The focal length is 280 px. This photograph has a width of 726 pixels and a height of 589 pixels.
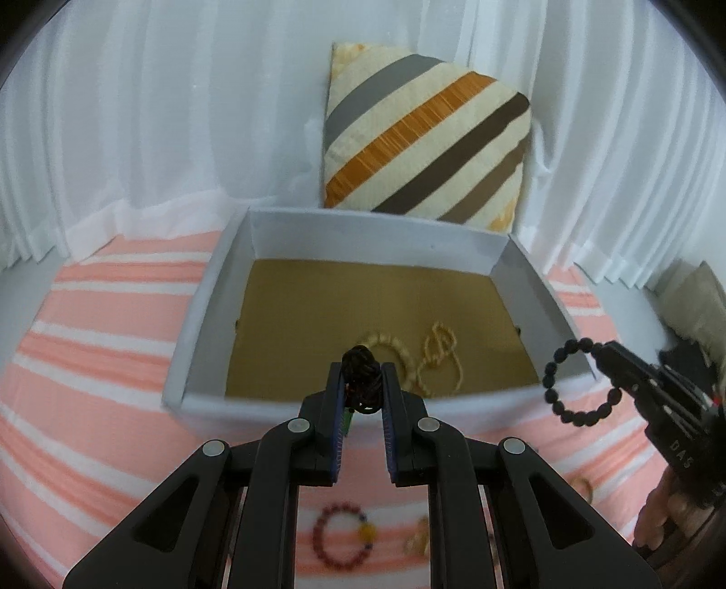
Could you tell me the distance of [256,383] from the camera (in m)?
0.299

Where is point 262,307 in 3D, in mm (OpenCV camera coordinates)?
(-137, 10, 378)

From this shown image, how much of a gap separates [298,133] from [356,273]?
25.2cm

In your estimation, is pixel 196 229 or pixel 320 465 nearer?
pixel 320 465

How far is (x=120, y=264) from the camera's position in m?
0.387

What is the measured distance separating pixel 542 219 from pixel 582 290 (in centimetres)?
24.3

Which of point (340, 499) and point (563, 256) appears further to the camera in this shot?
point (563, 256)

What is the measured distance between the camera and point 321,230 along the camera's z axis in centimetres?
42.1

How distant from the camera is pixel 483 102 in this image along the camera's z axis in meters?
0.351

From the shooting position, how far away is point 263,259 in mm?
446

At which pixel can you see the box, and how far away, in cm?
(218,295), 28.0 cm

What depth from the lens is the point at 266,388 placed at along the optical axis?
297mm

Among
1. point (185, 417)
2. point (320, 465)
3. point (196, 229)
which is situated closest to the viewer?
point (320, 465)

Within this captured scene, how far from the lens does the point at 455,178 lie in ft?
1.324

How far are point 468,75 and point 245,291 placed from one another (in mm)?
509

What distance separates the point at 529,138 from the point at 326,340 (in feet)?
1.744

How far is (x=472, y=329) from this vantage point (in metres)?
0.412

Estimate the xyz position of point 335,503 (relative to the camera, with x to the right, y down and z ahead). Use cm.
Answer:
(-2.5, 20.0, 22.1)

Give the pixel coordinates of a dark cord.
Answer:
(361, 378)
